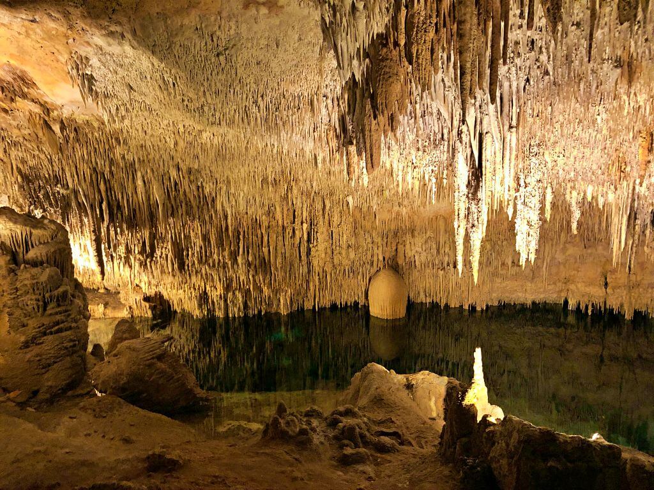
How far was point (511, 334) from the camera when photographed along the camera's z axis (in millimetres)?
10086

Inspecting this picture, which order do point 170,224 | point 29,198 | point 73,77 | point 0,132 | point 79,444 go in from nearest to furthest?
point 79,444 < point 73,77 < point 0,132 < point 29,198 < point 170,224

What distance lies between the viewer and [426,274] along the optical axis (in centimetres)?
1198

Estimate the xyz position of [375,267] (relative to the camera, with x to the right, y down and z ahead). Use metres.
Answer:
(1.45, 0.66, 11.90)

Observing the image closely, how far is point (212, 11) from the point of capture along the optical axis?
3.42 m

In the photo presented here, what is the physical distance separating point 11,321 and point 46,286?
0.48 meters

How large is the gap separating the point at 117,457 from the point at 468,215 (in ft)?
16.2

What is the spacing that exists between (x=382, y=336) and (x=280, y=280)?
314 centimetres

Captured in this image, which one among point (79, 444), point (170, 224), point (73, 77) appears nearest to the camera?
point (79, 444)

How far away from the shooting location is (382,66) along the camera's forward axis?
390 centimetres

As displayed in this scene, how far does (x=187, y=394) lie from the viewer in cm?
553

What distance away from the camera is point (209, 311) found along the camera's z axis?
416 inches

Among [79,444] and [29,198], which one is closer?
[79,444]

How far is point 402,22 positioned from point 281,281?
8.35 metres

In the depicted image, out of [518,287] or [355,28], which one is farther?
[518,287]

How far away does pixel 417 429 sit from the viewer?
4121 millimetres

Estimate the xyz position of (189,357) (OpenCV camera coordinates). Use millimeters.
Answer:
(-2907, 2381, 8344)

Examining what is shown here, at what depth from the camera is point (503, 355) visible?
8.92 meters

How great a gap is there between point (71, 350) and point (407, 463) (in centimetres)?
388

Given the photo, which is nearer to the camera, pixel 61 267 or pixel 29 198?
pixel 61 267

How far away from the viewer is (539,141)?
241 inches

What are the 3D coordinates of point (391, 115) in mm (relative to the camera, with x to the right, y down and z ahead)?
(710, -1423, 4324)

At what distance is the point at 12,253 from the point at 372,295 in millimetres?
8757
